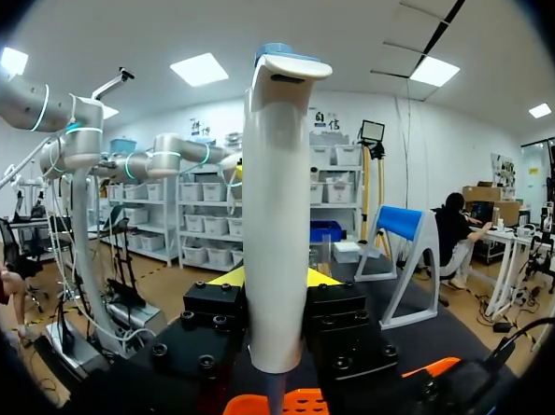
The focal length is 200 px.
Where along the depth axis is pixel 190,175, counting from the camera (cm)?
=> 284.2
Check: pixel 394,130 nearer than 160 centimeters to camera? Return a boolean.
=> False
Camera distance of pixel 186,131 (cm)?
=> 292.9
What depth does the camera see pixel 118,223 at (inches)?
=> 53.9
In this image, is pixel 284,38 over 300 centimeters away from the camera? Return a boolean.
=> False
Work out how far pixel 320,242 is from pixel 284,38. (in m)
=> 2.211
